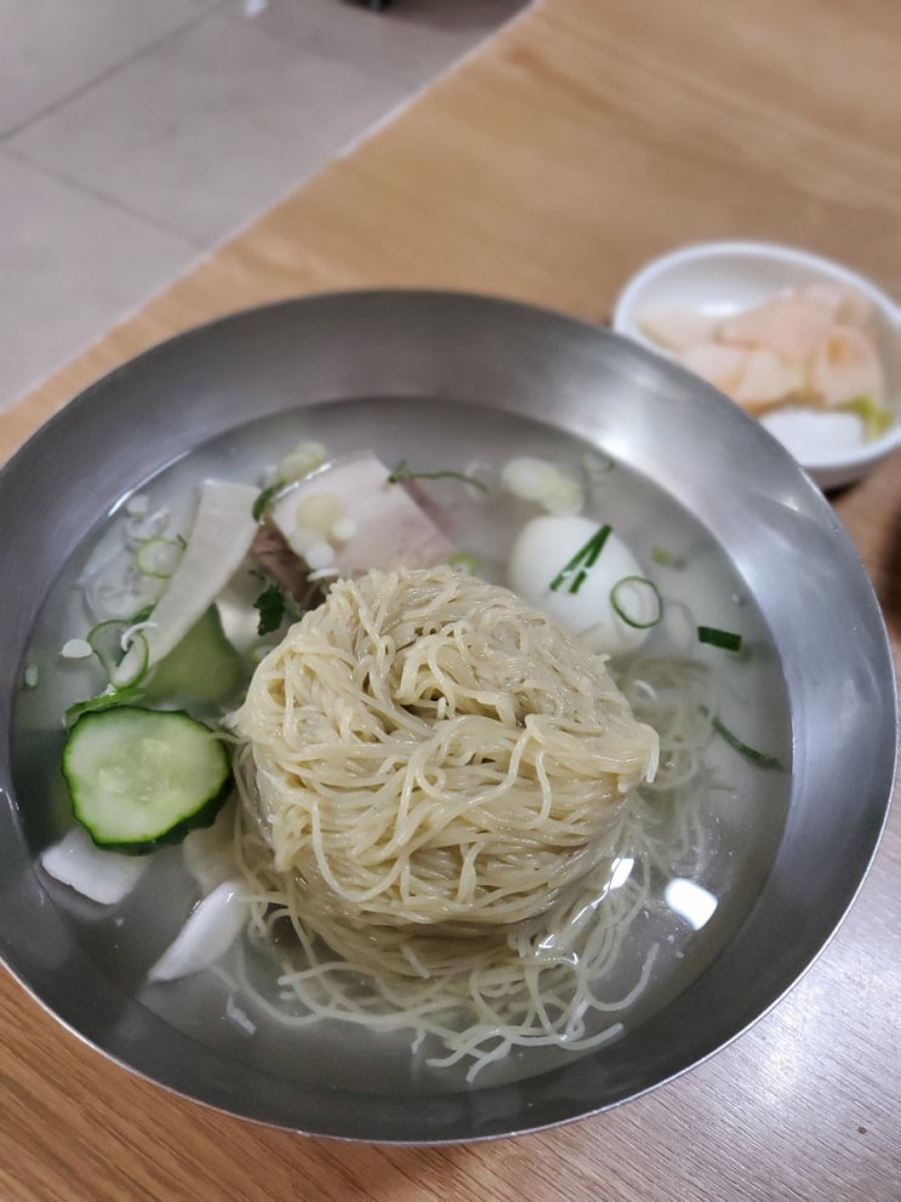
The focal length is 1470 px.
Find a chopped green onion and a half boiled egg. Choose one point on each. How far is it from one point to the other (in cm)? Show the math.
Chopped green onion: pixel (432, 476), depth ≈ 43.9 cm
Half boiled egg: pixel (585, 582), depth ≈ 41.5 cm
Difference across the image ≈ 5.4 cm
Depth difference = 43.9 - 41.5 = 2.4 cm
Straight-line distance = √(difference across the image² + depth difference²) = √(5.4² + 2.4²) = 5.9 cm
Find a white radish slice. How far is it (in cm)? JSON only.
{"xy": [199, 568], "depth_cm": 40.6}
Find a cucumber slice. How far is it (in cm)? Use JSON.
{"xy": [143, 776], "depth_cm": 35.8}
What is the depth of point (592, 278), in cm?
54.0
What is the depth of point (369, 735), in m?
0.363
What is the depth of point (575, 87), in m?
0.620
